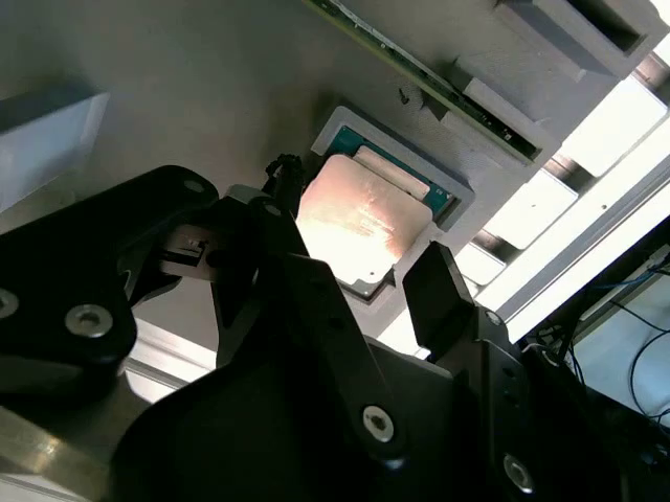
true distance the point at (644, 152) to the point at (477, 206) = 6.4cm
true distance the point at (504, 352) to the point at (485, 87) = 7.1cm
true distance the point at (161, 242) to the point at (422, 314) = 8.3cm
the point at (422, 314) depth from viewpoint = 13.7cm
